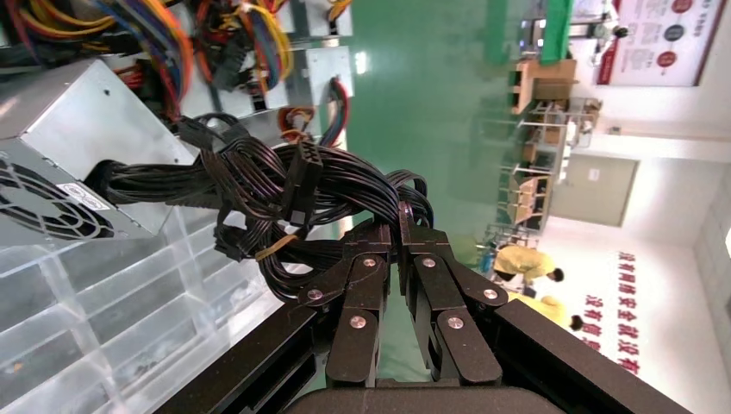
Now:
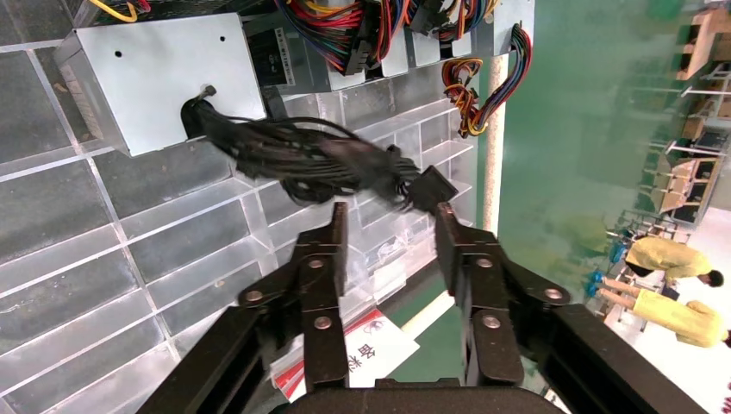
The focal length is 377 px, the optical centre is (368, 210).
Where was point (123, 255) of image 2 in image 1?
out of view
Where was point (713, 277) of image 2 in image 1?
[556, 274]
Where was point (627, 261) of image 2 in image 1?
[495, 269]
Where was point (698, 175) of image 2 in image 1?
[538, 190]
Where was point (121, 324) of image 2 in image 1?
out of view
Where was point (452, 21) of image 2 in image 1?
[255, 79]
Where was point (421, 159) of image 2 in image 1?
hidden
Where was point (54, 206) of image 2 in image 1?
out of view
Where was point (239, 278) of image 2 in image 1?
[45, 353]
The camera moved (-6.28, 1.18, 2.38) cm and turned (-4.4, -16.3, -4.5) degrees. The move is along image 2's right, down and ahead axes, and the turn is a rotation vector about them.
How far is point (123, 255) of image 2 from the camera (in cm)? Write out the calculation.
Same point in image 1: out of view, so can't triangulate
Depth by eye ≈ 34.2 cm
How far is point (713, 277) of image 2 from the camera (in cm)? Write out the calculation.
Same point in image 1: (556, 274)
Lens distortion: small
Without the rotation = (556, 274) rotated by (4.4, 16.3, 4.5) degrees = (707, 277)
Disparity in x = 707 - 713 = -6 px, too small to triangulate
Depth by eye ≈ 494.6 cm
